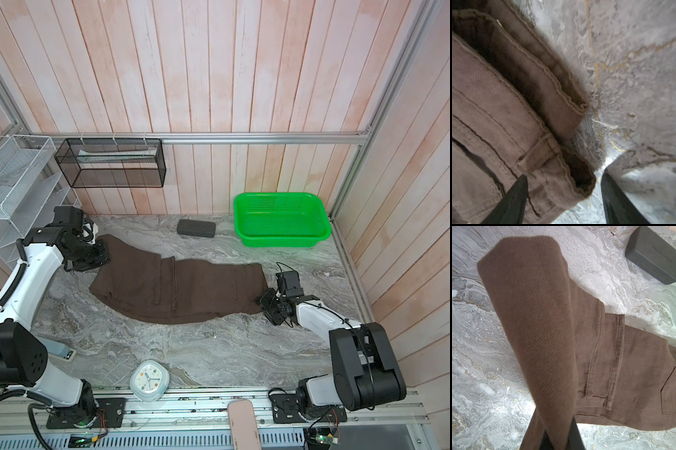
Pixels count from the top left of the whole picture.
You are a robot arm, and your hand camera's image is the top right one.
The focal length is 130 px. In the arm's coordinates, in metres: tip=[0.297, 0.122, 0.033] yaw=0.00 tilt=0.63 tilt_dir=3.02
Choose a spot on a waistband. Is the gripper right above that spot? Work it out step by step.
Waistband: pixel (501, 108)
Where the gripper would land: (561, 181)
Error right in the picture: about -0.043 m
Error up in the picture: about 0.050 m
Picture right, in the arm's axes = (cos(yaw), sin(yaw)) = (cos(0.00), sin(0.00)) = (1.000, 0.000)
Picture up, in the arm's axes = (-sin(yaw), cos(yaw)) = (0.000, 1.000)
Move = error right * picture right + error up * picture up = -0.043 * (1.000, 0.000) + 0.050 * (0.000, 1.000) = (-0.043, 0.050) m
Goal = tip + move = (0.297, 0.122) + (-0.043, 0.050) = (0.254, 0.172) m
Distance to move = sqrt((-0.043)^2 + 0.050^2) = 0.066 m
Lined up (within 0.02 m)? 0.066 >= 0.02, so no
